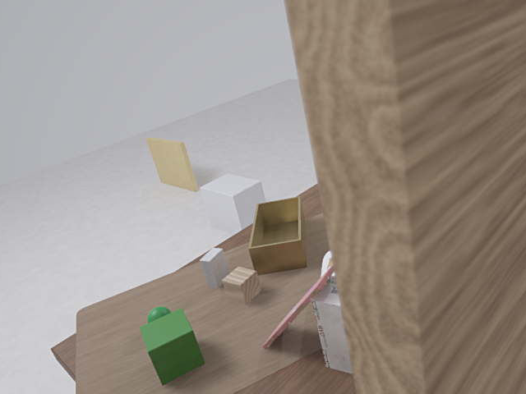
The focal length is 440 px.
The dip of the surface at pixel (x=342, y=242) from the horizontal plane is 90 deg.
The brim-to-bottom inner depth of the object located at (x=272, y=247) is 56 mm.
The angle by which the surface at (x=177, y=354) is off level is 90 deg.
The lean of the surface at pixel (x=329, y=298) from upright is 90 deg.
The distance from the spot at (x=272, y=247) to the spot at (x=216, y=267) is 108 mm.
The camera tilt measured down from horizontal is 23 deg.
